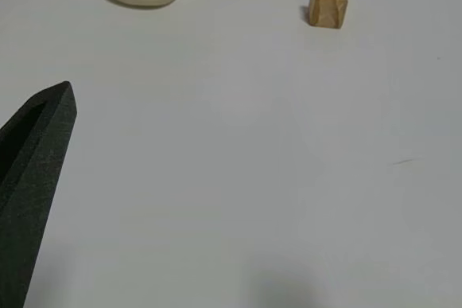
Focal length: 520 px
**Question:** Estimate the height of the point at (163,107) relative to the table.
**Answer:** 0.0 cm.

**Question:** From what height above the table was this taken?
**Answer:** 18.4 cm.

